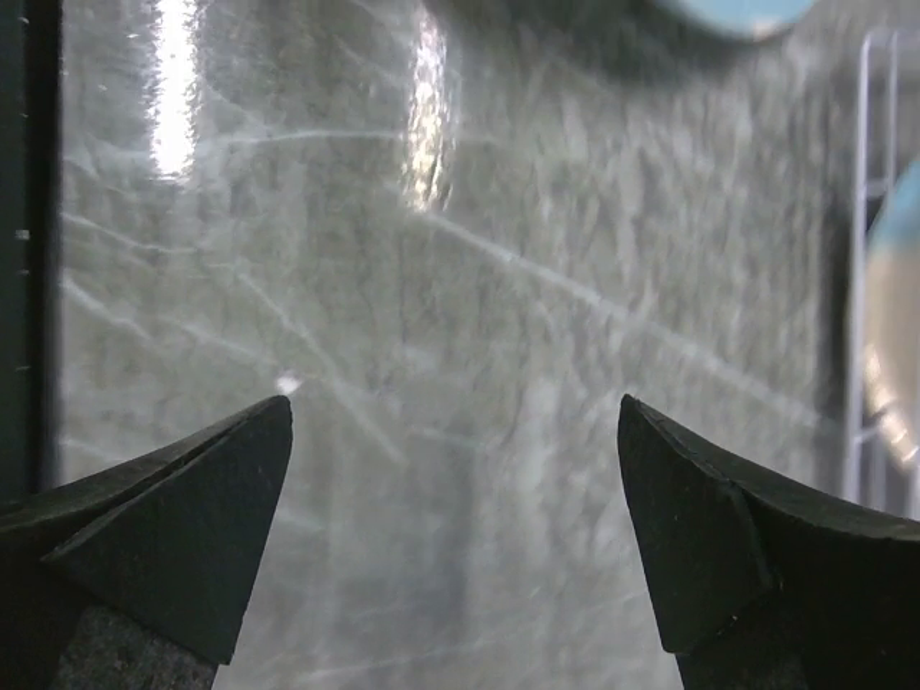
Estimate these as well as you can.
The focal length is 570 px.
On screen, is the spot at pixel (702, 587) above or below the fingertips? Below.
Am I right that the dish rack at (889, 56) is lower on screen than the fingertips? No.
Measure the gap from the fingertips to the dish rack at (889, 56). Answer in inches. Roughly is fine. Approximately 11 inches.
